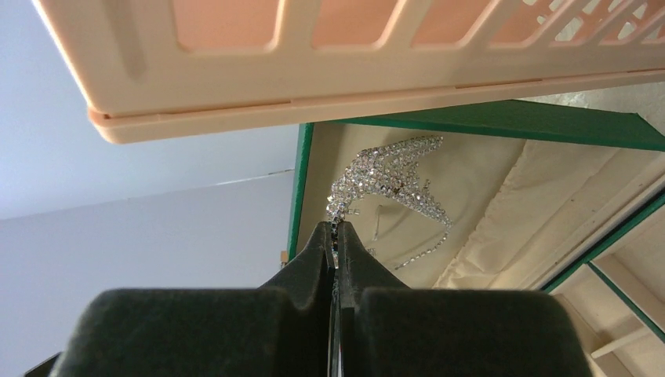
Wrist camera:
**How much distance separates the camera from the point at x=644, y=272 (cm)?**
I'd say 18.6 centimetres.

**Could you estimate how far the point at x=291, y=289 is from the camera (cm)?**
It's about 7.8 centimetres away.

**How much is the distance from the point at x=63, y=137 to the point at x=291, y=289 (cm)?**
Estimated: 63.2 centimetres.

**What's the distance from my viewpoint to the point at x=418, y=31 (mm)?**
It's roughly 66 millimetres from the lens.

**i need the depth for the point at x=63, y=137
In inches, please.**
The depth is 21.0 inches.

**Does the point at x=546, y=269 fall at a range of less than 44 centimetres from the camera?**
yes

